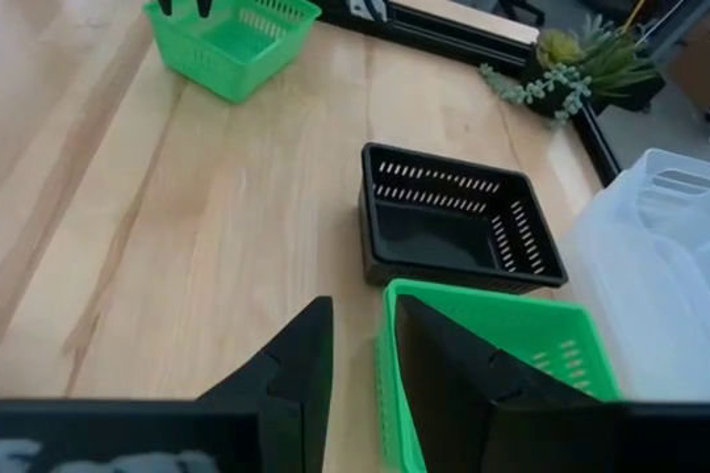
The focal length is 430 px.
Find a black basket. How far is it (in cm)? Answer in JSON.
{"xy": [455, 230], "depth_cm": 39.0}
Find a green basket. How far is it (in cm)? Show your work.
Position in the image: (230, 34)
Edges: (159, 51), (299, 51)
Size in the image = 299 - 159 = 140 px
Physical size ~ 14.3 cm
Distance from the camera = focal length * physical size / size in the image = 430 * 14.3 / 140 = 43.9 cm
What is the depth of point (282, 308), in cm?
30.5
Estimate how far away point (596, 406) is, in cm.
3.9
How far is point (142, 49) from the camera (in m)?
0.43
